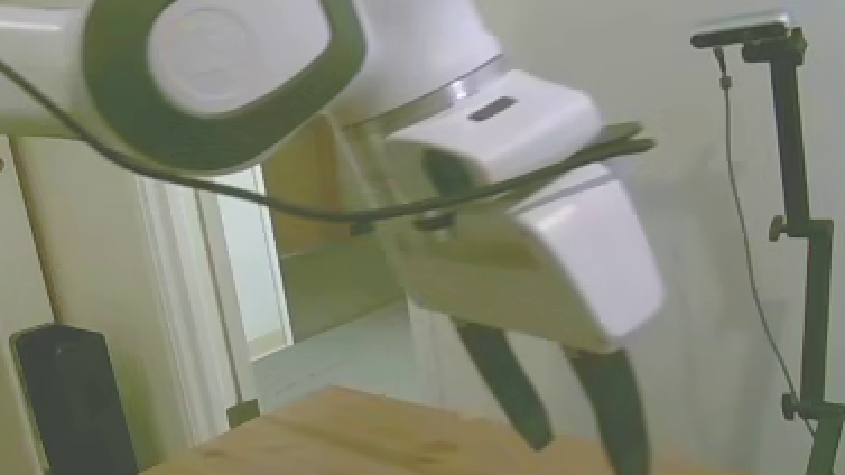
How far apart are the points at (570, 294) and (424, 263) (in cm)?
13.1
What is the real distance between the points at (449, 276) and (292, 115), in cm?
14.7
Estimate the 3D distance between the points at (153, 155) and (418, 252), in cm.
17.0
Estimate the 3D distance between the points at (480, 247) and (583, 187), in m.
0.079
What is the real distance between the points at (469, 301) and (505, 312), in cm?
3.3
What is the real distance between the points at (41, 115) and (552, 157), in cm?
25.4
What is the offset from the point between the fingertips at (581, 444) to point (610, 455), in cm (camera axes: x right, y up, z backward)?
0.8, 0.3, 4.8
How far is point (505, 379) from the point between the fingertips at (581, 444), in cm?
5.8
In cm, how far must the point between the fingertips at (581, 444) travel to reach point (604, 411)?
7.1
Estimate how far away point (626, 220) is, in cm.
37.6
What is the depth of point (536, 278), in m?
0.400
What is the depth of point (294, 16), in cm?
34.9
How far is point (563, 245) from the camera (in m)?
0.363
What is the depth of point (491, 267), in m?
0.430
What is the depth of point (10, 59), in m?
0.422
